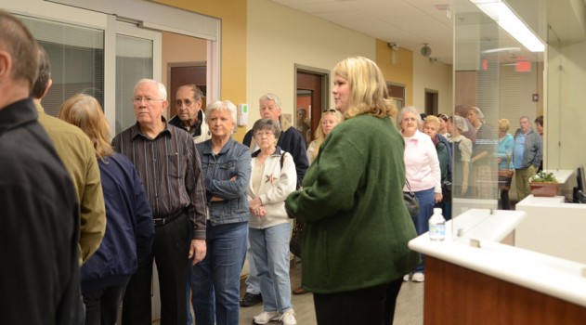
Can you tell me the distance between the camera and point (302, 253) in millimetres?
2354

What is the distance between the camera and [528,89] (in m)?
5.20

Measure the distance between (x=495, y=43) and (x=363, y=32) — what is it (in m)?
5.44

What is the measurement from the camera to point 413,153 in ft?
17.5

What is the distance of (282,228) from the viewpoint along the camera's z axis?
13.5 ft

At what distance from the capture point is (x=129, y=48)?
14.2 feet

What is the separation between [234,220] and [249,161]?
0.38 m

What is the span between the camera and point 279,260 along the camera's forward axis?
410 centimetres

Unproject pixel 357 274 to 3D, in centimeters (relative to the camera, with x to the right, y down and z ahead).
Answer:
(23, 40, 217)

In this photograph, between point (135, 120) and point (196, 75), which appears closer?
point (135, 120)

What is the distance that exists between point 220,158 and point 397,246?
1.60 metres

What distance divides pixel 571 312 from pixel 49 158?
1673 mm

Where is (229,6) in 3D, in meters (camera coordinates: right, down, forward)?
(-0.58, -1.43, 5.50)

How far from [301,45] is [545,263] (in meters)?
5.12

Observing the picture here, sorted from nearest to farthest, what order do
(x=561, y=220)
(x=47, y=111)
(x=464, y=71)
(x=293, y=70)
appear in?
(x=464, y=71) < (x=47, y=111) < (x=561, y=220) < (x=293, y=70)

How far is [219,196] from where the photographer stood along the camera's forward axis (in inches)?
135

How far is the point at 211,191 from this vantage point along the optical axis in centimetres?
343

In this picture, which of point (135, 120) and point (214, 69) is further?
point (214, 69)

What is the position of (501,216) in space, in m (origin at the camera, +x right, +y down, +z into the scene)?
(1.17, 0.30, 3.38)

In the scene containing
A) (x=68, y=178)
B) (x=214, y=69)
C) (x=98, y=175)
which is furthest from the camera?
(x=214, y=69)

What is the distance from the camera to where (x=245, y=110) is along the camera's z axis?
18.8 ft

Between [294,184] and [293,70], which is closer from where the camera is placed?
[294,184]

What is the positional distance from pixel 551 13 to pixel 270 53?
2.86m
